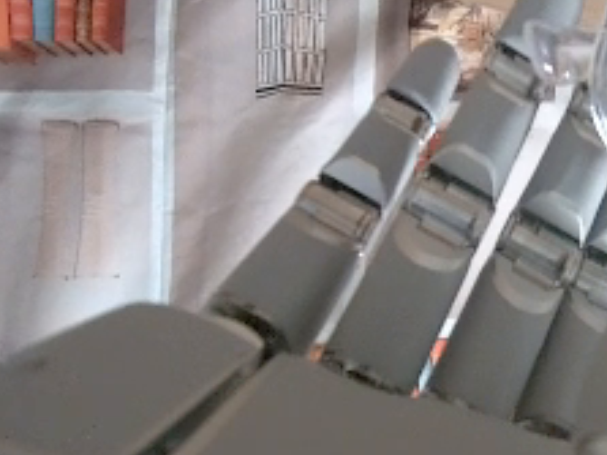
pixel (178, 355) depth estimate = 3.1 in
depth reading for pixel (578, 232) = 4.4 in
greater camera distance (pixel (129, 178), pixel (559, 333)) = Pixel (129, 178)
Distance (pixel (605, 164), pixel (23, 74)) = 24.8 in
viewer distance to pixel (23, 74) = 26.0 in
